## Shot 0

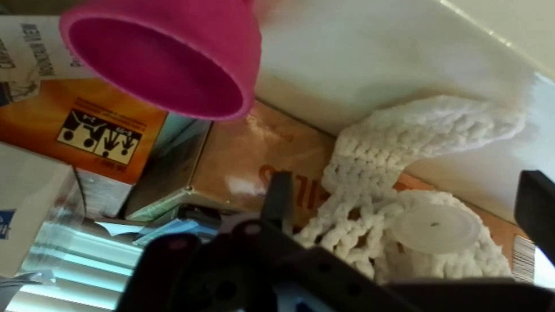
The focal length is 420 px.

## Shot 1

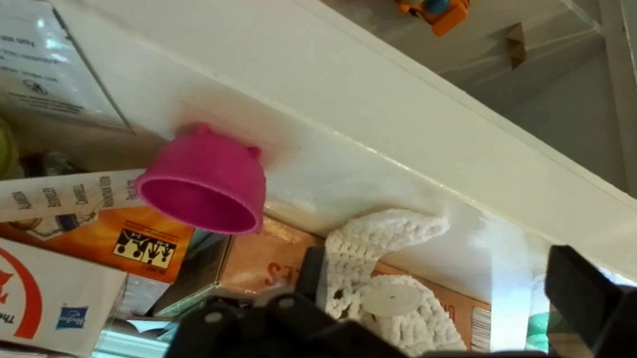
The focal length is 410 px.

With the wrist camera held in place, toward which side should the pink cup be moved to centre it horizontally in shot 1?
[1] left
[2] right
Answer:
[2]
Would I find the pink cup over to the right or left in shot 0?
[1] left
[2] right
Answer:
[1]
